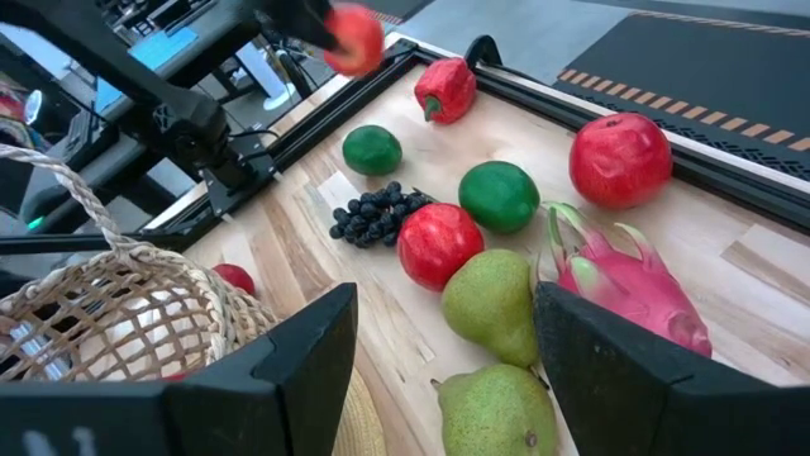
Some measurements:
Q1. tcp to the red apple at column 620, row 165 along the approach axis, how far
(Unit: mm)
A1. 234

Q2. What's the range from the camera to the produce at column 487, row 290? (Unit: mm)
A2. 316

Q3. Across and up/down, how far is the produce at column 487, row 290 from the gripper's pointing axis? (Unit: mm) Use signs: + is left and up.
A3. -49, -98

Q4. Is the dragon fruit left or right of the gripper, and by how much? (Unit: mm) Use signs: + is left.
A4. -120

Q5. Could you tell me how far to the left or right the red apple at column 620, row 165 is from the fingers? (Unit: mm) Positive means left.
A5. -160

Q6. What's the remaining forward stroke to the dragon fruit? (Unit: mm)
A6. 128

